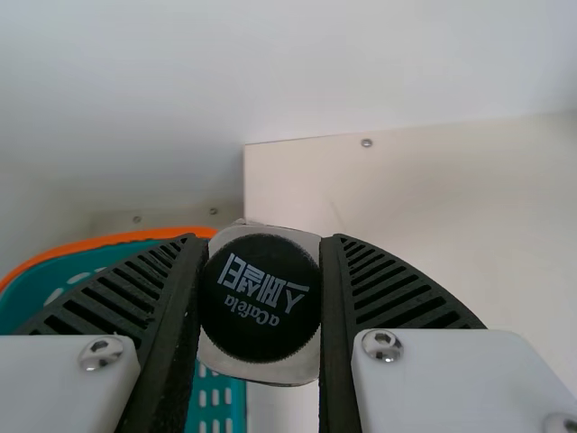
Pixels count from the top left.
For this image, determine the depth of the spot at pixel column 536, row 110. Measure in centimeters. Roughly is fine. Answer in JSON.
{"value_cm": 47}
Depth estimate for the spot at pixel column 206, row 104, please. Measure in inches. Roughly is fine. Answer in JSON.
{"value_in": 17}
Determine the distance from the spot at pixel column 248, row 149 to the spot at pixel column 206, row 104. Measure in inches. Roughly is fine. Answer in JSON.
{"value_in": 4}
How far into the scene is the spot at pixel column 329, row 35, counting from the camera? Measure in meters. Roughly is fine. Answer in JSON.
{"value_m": 0.35}
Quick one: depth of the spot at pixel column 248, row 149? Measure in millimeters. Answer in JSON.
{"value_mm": 495}
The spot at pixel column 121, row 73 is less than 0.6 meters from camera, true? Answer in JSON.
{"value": true}
